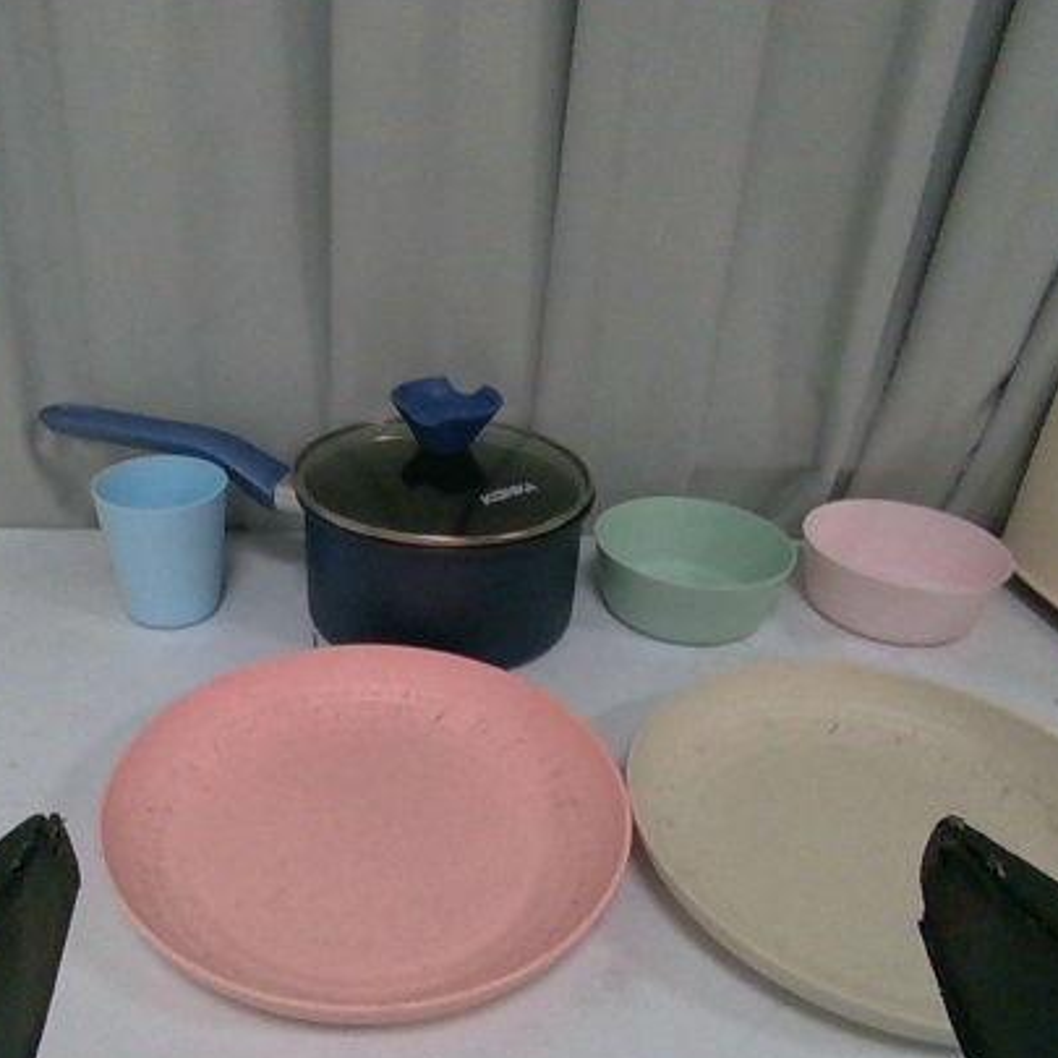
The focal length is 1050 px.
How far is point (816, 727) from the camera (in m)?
0.53
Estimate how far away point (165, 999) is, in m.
0.40
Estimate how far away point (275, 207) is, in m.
0.58
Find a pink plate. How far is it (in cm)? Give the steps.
Location: (361, 837)
Opposite edges: (103, 834), (630, 834)
Size in the image = 630 - 103 = 527 px
True size ≈ 21.8 cm
Distance = focal length × true size / size in the image = 1050 × 21.8 / 527 = 43.4 cm
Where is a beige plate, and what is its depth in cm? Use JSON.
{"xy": [795, 785], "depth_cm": 49.5}
